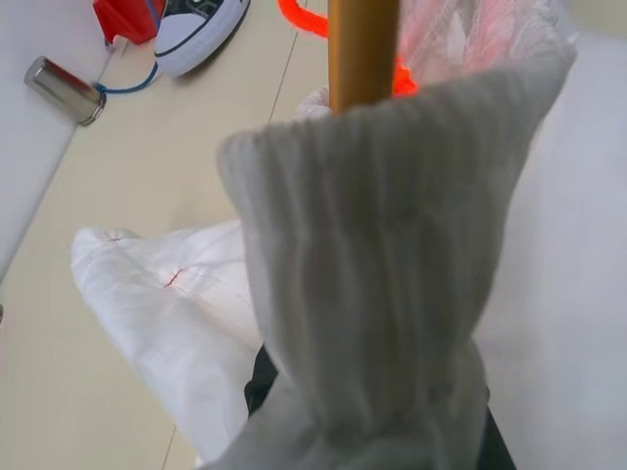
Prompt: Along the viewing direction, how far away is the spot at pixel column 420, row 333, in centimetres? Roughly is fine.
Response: Roughly 7 centimetres.

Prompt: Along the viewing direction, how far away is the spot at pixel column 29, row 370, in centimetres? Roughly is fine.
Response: Roughly 41 centimetres.

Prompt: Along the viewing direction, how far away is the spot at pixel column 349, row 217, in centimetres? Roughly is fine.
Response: Roughly 6 centimetres.

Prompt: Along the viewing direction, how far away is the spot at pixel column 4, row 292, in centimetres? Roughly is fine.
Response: Roughly 51 centimetres.

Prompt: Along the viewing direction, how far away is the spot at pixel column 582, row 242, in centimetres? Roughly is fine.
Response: Roughly 19 centimetres.

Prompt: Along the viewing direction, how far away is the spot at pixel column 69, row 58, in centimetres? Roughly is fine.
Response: Roughly 60 centimetres.

